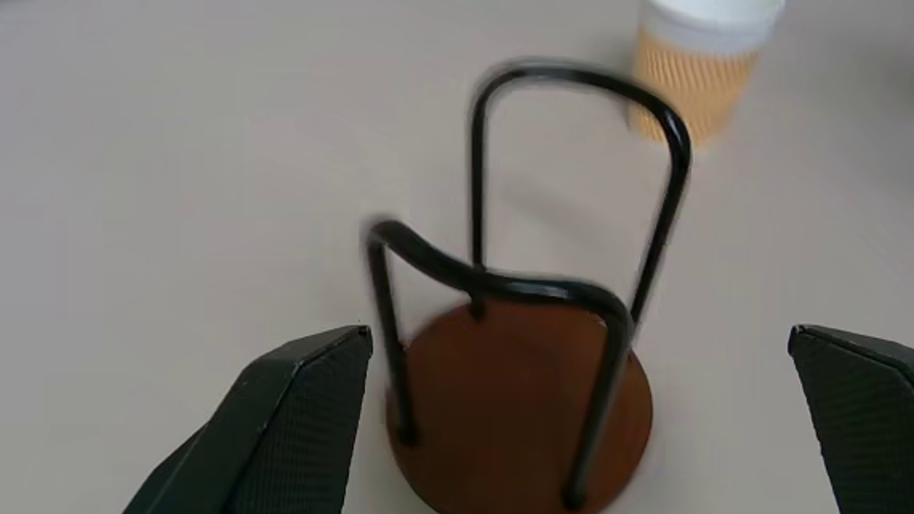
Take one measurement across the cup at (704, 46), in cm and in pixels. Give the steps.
Actual span ≈ 6.5 cm
Edge pixels: (640, 16), (752, 68)
Apparent span = sqrt((752 - 640)^2 + (68 - 16)^2) = 123 px
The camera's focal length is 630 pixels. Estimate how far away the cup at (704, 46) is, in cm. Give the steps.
Depth = focal length * actual span / apparent span = 630 * 6.5 / 123 = 33.3 cm
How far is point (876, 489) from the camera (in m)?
0.080
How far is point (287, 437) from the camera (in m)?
0.071
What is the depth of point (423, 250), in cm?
13.0
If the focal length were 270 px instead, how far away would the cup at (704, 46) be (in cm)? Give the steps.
Depth = focal length * actual span / apparent span = 270 * 6.5 / 123 = 14.3 cm
